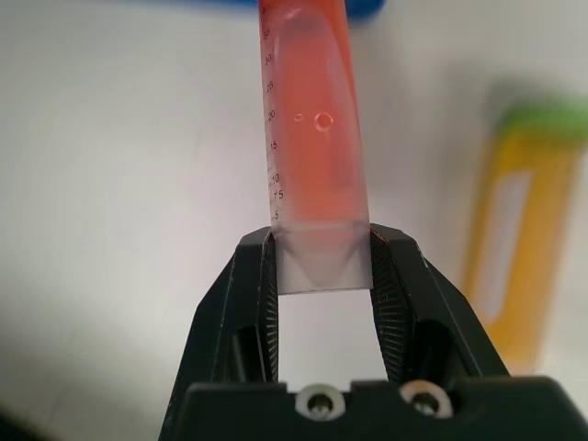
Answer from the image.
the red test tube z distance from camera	0.097 meters.
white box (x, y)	Not in frame.
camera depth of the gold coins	Not in view.
